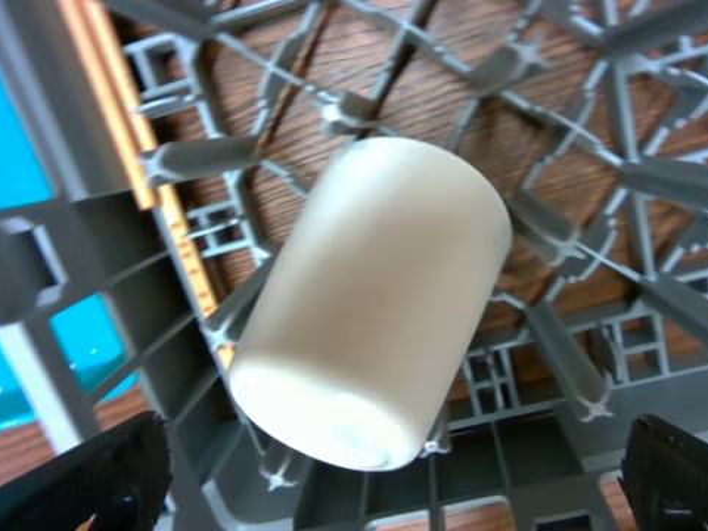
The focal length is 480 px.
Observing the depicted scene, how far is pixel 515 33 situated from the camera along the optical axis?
0.18 metres

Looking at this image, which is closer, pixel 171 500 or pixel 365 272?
pixel 365 272

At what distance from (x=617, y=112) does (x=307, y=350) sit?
158mm

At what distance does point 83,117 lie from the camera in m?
0.19

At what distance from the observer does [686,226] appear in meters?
0.20

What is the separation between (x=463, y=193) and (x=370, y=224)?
3.0 cm

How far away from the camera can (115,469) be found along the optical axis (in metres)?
0.08

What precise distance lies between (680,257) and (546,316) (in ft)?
0.24

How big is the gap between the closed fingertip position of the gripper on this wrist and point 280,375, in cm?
3.9

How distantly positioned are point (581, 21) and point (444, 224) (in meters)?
0.11

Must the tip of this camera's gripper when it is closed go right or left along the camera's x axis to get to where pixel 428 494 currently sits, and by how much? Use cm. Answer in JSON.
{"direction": "right", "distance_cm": 2.4}

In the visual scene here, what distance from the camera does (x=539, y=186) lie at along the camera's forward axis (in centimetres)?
21.1

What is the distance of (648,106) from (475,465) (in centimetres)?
17.2

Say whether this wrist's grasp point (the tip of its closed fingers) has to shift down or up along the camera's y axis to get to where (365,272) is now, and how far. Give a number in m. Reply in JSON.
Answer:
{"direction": "up", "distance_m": 0.033}

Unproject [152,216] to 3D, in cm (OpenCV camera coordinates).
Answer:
(-9.0, -2.2, 22.4)

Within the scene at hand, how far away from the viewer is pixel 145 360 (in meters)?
0.19

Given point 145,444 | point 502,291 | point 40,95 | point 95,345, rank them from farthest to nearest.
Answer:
point 95,345, point 502,291, point 40,95, point 145,444

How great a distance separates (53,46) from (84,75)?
0.01 metres

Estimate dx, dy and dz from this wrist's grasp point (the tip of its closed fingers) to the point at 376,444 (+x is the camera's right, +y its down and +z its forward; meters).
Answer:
(-0.002, 0.014, 0.035)

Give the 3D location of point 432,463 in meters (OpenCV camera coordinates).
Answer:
(0.036, 0.090, 0.215)

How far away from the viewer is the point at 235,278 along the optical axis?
0.24m

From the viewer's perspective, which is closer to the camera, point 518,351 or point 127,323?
point 127,323

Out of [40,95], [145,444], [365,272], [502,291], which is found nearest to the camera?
[145,444]

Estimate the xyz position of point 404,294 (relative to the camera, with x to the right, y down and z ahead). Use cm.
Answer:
(1.4, 0.8, 12.7)

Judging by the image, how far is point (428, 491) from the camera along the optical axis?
0.20 meters

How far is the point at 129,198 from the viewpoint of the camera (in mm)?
211

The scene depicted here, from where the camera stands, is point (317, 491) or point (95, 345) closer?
point (317, 491)
